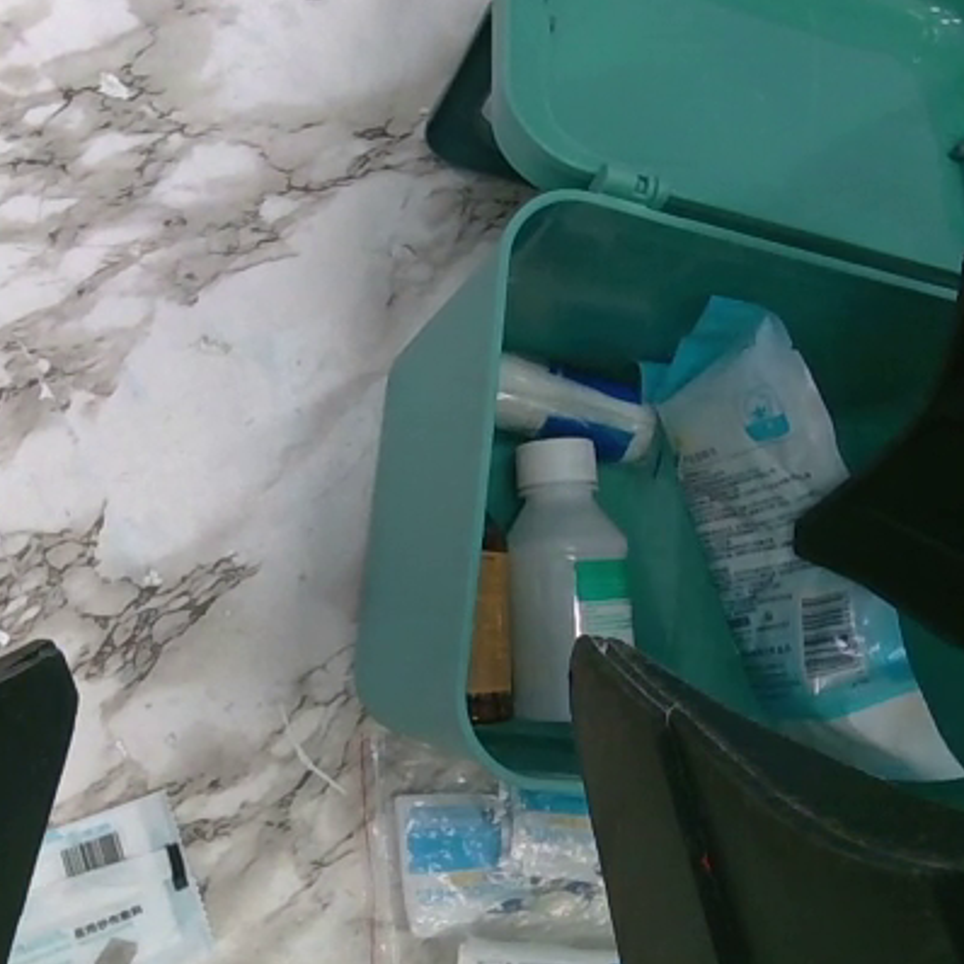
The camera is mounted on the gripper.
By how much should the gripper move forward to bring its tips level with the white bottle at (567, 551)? 124 mm
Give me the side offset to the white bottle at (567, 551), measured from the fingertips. right by 78 mm
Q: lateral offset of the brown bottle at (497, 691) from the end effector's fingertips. right by 52 mm
